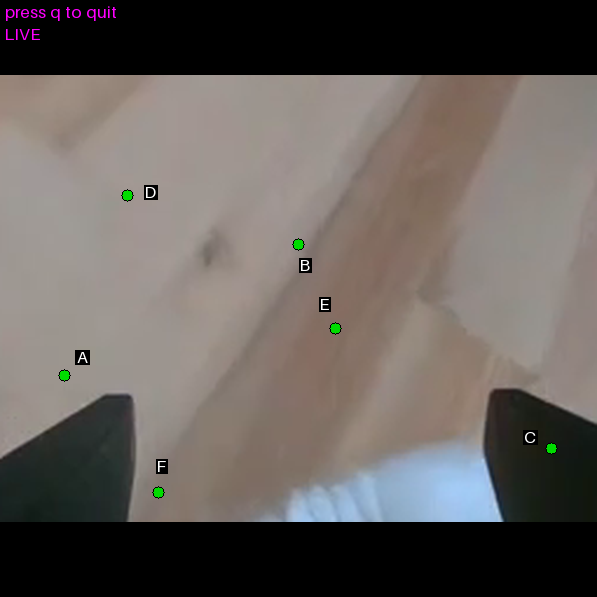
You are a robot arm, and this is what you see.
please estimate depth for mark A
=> approx. 18.1 cm
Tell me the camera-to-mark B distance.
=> approx. 23.1 cm
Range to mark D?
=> approx. 21.8 cm
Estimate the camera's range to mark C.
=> approx. 9.0 cm
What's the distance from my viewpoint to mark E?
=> approx. 21.8 cm
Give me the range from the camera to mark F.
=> approx. 17.4 cm
